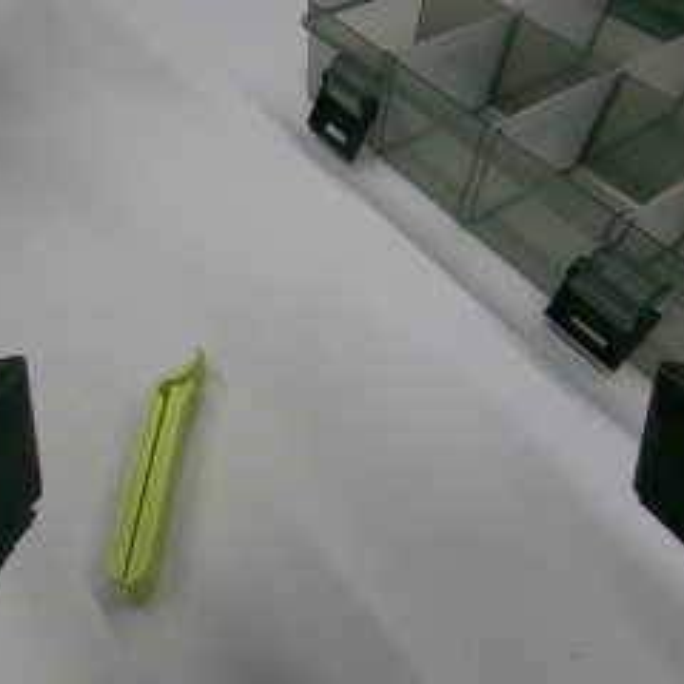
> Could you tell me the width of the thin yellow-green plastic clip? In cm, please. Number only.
1.2
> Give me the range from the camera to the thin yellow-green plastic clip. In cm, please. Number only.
14.6
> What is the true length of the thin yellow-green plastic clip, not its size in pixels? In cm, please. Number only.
5.8
